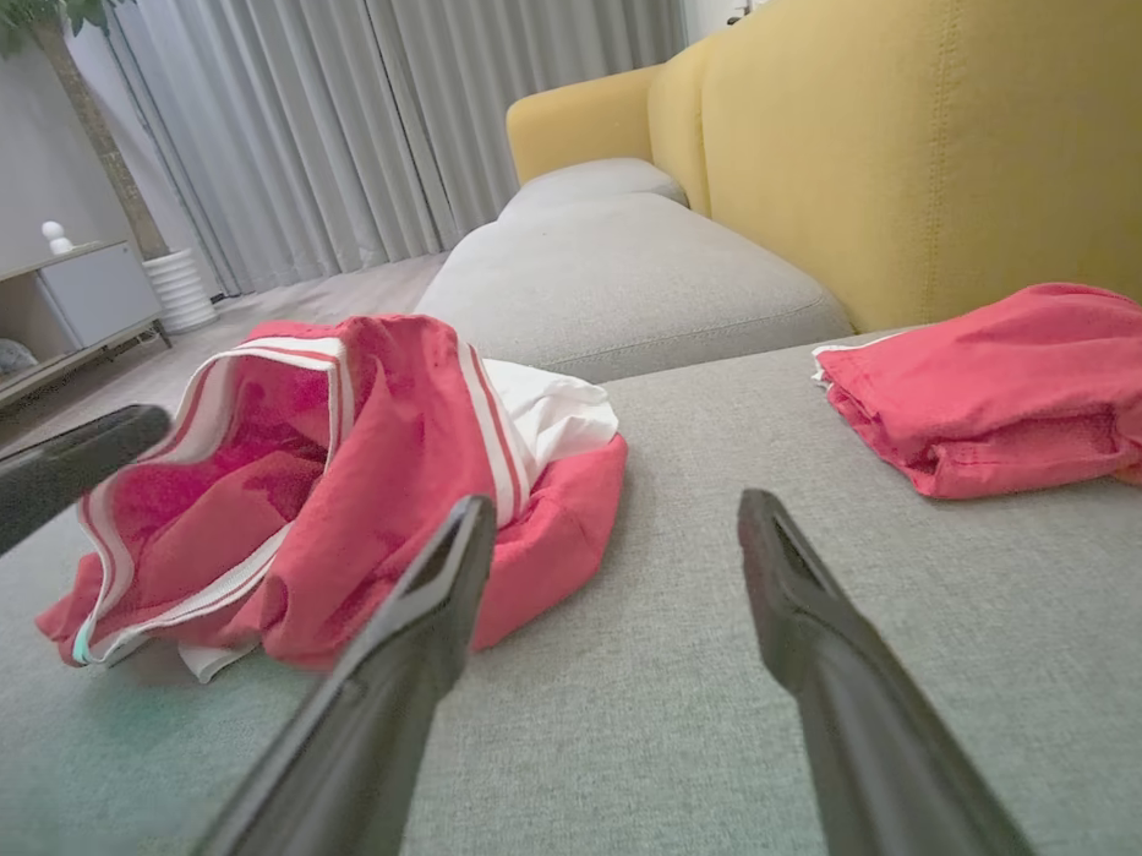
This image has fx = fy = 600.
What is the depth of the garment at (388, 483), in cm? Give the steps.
True size: about 22.7 cm
Opposite edges: (80, 520), (625, 456)
Size in the image = sqrt((625 - 80)^2 + (520 - 456)^2) = 549 px
Depth = focal length * true size / size in the image = 600 * 22.7 / 549 = 24.8 cm
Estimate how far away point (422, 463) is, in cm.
23.8
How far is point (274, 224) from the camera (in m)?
3.508
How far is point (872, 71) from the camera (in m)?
0.574
